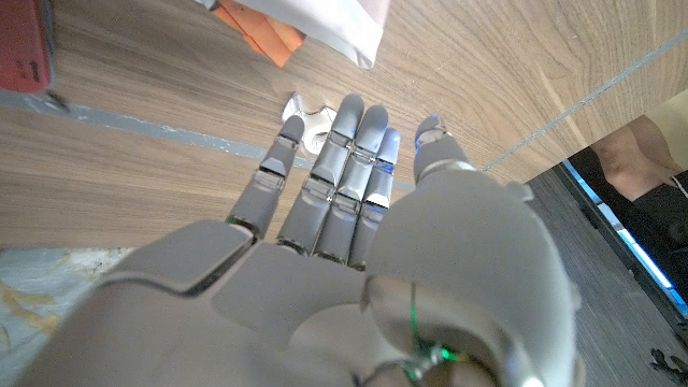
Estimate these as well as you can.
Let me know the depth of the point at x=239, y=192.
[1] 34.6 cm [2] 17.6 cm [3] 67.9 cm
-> [1]
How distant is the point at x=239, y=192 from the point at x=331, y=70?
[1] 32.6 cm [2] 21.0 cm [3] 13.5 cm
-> [2]
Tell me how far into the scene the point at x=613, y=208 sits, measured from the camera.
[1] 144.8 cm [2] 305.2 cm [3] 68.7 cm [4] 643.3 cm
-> [1]
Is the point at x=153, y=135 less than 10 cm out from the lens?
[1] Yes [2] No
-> [2]
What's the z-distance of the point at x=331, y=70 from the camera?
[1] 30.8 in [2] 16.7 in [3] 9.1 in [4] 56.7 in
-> [3]
